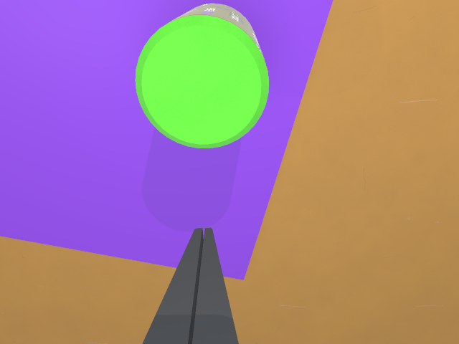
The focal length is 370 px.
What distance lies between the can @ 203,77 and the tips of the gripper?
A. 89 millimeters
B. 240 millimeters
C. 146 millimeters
A
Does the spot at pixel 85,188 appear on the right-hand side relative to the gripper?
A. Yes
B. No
B
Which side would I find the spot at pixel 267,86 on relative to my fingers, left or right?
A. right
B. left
A
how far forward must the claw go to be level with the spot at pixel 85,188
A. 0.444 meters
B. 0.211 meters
B
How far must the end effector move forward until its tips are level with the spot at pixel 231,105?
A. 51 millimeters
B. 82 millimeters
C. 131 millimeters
B
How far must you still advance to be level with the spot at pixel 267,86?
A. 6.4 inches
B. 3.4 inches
B
